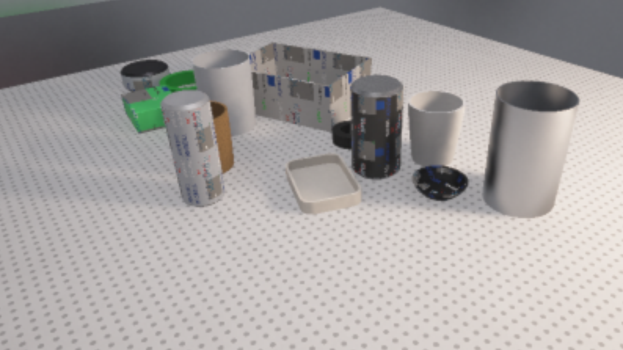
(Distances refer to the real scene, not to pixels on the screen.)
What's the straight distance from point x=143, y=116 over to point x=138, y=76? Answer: 17.0cm
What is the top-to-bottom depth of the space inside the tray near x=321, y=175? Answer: 1.4cm
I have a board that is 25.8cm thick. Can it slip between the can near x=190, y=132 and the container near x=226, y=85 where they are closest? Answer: no
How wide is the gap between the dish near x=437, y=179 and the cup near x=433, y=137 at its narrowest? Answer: 1.8cm
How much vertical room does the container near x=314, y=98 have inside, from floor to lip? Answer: 7.2cm
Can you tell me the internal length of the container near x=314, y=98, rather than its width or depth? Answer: 19.3cm
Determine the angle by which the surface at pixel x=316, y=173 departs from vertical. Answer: 88°
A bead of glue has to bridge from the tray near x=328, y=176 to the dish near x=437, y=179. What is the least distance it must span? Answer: 6.4cm
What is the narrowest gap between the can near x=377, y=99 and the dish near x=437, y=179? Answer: 2.8cm
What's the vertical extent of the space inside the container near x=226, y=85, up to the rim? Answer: 10.6cm
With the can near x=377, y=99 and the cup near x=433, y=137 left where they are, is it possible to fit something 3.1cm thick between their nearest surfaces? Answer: no
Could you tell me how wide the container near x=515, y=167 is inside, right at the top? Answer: 8.4cm
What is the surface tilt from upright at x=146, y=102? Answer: 88°
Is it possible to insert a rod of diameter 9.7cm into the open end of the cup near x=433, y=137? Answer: no
